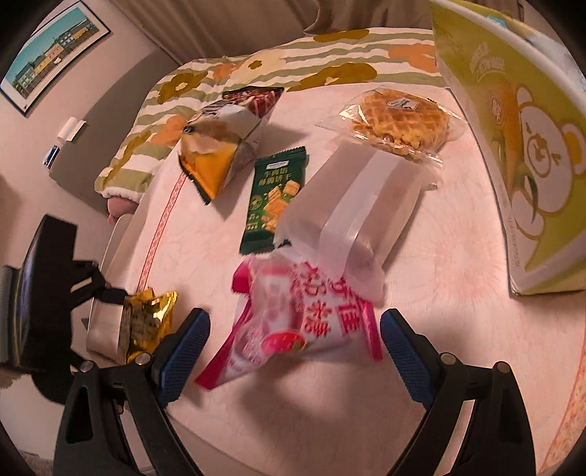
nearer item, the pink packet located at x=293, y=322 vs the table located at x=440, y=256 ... The pink packet
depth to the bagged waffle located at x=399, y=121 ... 0.14m
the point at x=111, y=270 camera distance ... 0.22m
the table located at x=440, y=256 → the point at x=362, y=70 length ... 0.69m
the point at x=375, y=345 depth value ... 0.11m
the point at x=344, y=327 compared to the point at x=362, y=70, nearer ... The point at x=344, y=327
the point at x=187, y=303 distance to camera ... 0.18m
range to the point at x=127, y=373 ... 0.05m
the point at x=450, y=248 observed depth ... 0.12m
